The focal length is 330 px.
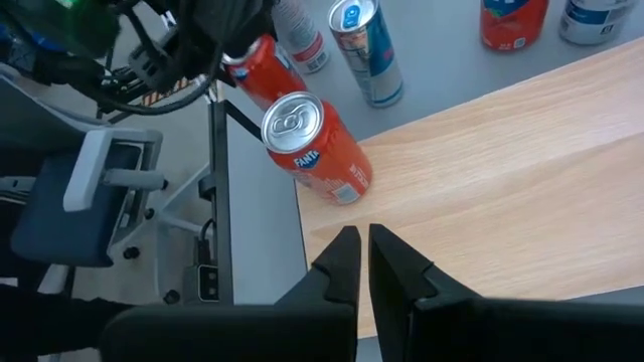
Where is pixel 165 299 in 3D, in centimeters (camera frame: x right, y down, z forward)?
(-72.3, 53.1, 147.7)

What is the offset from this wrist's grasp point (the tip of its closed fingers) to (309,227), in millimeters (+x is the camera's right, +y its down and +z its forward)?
(-26, 30, 243)

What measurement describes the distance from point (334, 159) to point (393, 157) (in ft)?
0.343

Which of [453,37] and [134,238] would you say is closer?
[453,37]

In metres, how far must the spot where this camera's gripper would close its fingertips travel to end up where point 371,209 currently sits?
0.226

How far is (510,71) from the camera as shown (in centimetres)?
36.9

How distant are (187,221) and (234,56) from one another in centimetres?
132.9

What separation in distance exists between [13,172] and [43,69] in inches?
39.10

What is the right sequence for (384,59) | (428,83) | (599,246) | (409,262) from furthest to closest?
(428,83)
(384,59)
(599,246)
(409,262)

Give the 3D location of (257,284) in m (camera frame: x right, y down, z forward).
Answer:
(-0.082, 0.124, 0.400)

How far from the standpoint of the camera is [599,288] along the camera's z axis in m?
0.240

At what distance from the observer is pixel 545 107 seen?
0.299 metres

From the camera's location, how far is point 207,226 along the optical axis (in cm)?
45.5

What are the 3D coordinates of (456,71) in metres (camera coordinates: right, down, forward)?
(0.163, -0.137, 0.396)

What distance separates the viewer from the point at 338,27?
316 millimetres

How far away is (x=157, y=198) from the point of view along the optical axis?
1.596 m

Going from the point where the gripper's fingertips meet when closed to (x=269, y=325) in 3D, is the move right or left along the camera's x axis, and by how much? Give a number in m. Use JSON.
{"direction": "left", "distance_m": 0.016}

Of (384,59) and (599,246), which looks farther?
(384,59)

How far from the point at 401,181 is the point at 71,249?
3.695ft

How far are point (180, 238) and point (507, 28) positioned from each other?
5.205 feet

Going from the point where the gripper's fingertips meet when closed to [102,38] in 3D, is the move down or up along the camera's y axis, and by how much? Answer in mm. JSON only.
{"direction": "up", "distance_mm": 116}

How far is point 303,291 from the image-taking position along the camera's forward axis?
0.062 m

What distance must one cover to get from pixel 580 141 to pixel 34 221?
1.505m

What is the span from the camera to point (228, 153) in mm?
494

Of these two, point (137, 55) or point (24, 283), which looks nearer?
point (137, 55)

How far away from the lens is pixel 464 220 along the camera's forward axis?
0.293 meters

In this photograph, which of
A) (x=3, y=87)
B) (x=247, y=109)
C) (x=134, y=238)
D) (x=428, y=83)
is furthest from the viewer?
(x=134, y=238)
